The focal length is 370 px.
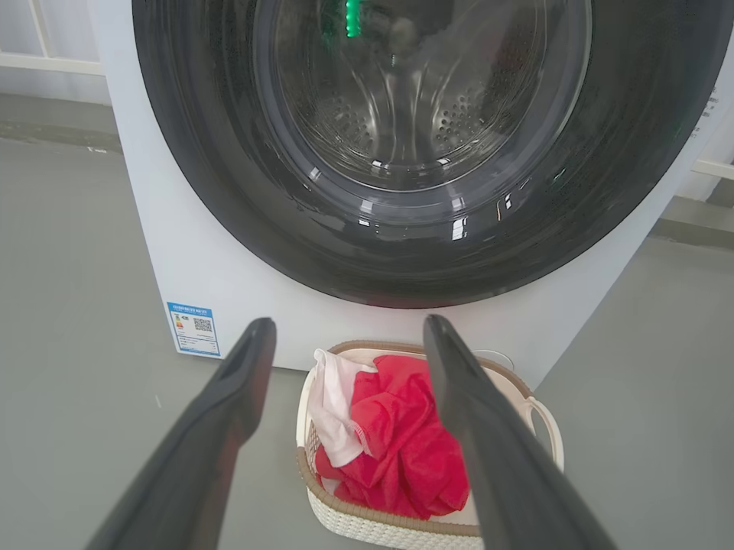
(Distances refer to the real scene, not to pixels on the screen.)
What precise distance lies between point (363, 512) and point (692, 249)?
59.39 inches

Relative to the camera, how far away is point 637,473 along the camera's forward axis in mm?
594

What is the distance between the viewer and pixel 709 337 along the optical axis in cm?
91.2

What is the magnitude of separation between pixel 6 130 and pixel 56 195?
1.489 feet

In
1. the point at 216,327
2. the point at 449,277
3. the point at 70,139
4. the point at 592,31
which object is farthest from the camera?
the point at 70,139

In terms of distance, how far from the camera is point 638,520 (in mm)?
531

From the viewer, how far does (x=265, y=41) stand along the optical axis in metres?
0.364

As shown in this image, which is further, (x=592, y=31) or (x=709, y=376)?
(x=709, y=376)

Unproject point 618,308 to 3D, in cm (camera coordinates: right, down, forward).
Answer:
(64.2, 8.6, 95.6)

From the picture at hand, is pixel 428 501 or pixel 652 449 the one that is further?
pixel 652 449

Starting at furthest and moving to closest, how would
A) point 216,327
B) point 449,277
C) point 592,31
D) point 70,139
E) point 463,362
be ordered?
1. point 70,139
2. point 216,327
3. point 449,277
4. point 592,31
5. point 463,362

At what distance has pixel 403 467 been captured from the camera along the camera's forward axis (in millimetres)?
440

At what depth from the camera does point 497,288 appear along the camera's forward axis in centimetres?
43.4

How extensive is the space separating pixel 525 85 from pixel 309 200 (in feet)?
0.798

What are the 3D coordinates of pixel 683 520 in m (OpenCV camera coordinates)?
(0.483, 0.373, 0.540)

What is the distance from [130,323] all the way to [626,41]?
81.5 centimetres

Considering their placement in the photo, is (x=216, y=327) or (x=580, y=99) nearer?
(x=580, y=99)

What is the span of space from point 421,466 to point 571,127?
39.5 cm

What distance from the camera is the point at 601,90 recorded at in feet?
1.086

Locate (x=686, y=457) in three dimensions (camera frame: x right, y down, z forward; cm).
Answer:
(55.7, 31.8, 62.9)

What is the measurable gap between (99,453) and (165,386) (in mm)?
131

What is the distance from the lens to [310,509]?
1.570ft

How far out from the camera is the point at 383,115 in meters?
0.404
